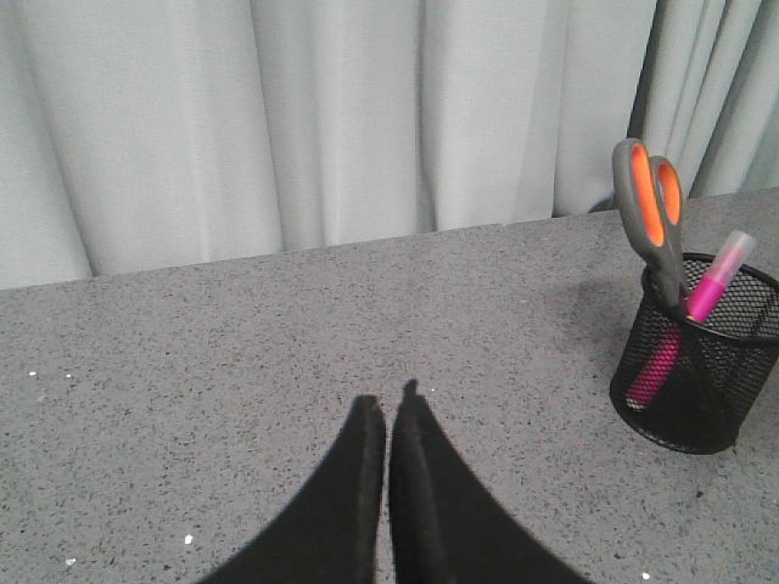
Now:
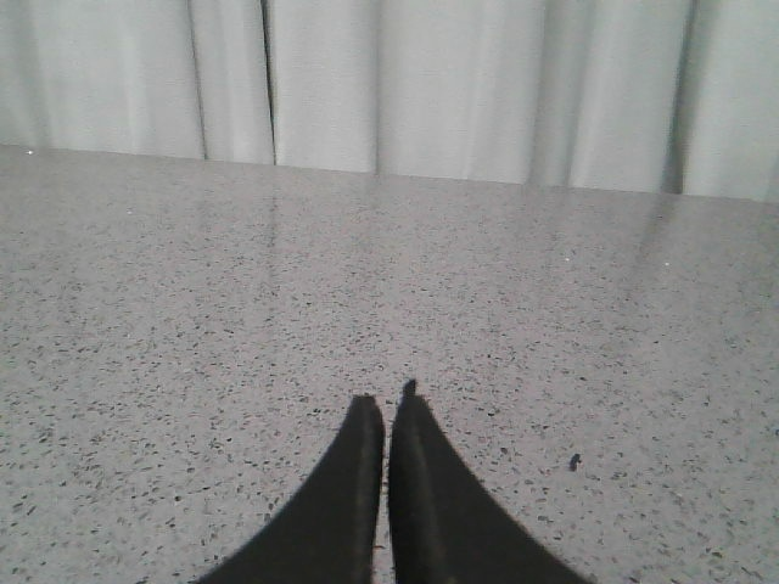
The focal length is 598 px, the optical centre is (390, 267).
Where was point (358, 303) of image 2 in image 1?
out of view
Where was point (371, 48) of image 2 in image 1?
[36, 133]
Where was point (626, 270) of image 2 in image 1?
hidden
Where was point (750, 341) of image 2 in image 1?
hidden
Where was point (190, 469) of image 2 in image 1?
out of view
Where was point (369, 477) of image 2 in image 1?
on the gripper
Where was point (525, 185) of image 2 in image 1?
[278, 258]
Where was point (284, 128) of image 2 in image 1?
out of view
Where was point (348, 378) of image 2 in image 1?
out of view
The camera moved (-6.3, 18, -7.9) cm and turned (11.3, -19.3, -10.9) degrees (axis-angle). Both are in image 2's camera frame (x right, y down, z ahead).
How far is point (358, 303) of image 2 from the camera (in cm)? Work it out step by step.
Match in image 1: out of view, so can't triangulate
Estimated depth ≈ 35.2 cm
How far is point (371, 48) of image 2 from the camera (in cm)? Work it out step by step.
Match in image 1: (36, 133)
Lens distortion: small
Without the rotation = (36, 133) rotated by (-11.3, 19.3, 10.9) degrees = (292, 224)
Shift in y = 224 - 48 = 176 px
Pixels from centre = 224 - 267 = -43 px
Depth = (focal length · move down - pixels from centre · move ahead) / shift = (598 · 18 - (-43) · (-7.9)) / 176 = (10764 - 339.7) / 176 = 10424.3 / 176 = 59.2 cm
